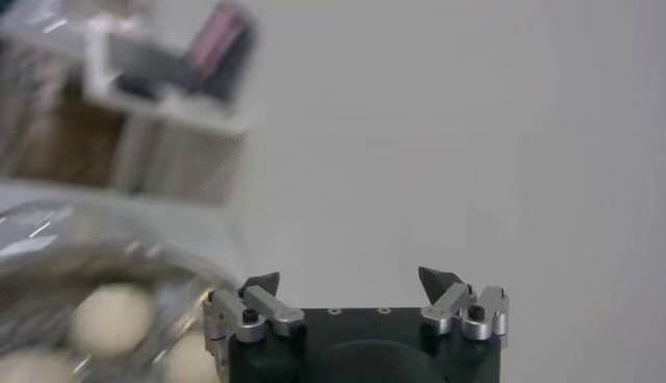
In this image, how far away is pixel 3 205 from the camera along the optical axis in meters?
0.631

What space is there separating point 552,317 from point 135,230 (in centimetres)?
74.5

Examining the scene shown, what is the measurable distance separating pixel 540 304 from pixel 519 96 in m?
0.241

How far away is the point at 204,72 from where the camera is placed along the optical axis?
107.5cm

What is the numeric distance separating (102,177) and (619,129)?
5.659ft

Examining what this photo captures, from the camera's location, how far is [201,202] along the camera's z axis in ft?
3.515

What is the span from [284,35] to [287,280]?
608 mm

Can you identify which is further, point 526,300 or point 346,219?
point 346,219

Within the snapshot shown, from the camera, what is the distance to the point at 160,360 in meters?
0.383

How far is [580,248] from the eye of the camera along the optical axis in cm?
34.3

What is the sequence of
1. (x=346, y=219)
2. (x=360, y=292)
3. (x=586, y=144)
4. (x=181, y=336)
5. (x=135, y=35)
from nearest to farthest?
(x=586, y=144)
(x=181, y=336)
(x=360, y=292)
(x=346, y=219)
(x=135, y=35)

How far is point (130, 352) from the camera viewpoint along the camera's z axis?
37.1cm

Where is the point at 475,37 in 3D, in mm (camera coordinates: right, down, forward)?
(192, -220, 468)

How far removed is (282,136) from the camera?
80.0 centimetres

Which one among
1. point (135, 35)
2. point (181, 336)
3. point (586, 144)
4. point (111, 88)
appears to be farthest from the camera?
point (135, 35)

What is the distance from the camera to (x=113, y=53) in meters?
0.916

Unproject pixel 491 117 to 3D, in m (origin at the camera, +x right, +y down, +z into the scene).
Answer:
(0.198, -0.103, 0.434)

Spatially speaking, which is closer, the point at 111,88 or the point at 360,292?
the point at 360,292

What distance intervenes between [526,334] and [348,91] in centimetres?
49.1

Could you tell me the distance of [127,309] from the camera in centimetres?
36.9

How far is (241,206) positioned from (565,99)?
723 mm

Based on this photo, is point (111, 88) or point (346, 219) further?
point (111, 88)

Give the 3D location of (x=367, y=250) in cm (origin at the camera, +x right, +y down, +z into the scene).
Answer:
(5.2, 8.5, 55.7)
